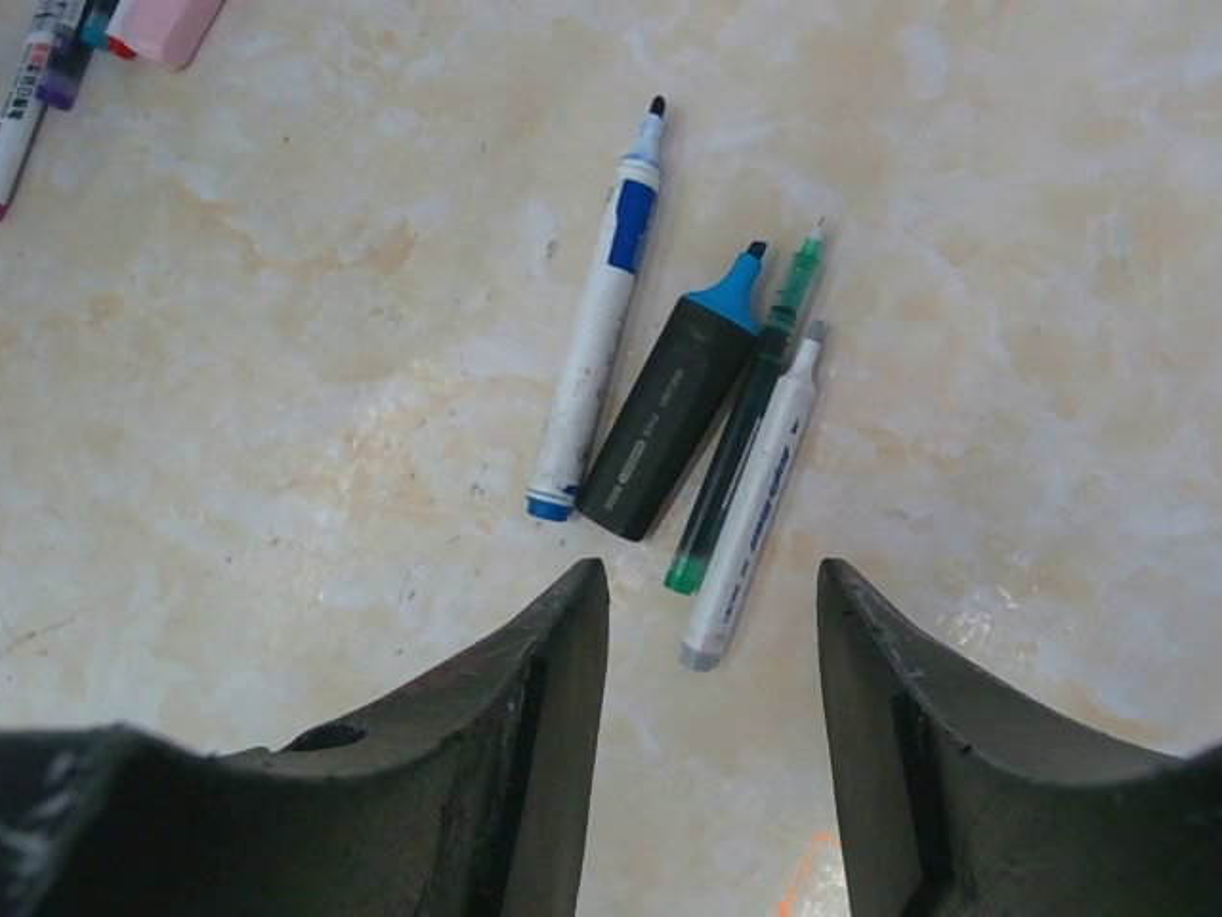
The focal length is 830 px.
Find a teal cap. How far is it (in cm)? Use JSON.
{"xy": [726, 300], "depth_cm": 25.0}
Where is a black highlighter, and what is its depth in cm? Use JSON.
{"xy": [697, 358], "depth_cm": 24.8}
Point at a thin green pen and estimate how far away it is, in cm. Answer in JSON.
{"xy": [703, 526], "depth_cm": 25.3}
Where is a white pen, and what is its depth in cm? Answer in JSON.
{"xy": [778, 440], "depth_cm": 24.9}
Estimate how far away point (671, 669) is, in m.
0.26
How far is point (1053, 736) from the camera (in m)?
0.07
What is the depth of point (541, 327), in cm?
27.2
